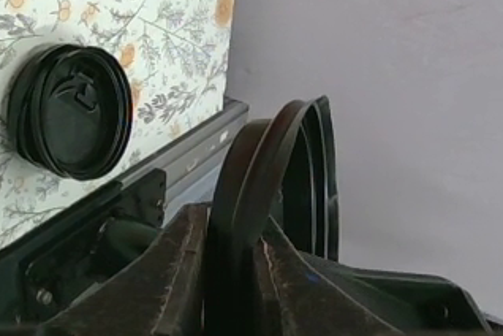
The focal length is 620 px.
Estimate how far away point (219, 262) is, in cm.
12.7
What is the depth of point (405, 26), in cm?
65.4
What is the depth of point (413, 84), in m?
0.673
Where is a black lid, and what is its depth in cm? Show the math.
Position in the image: (71, 94)
Endpoints: (62, 174), (77, 46)
Size in the image = √((77 − 62)² + (174 − 46)²) = 129 px
Real size ≈ 8.6 cm
Distance = focal length × real size ÷ size in the image = 620 × 8.6 ÷ 129 = 41.3 cm
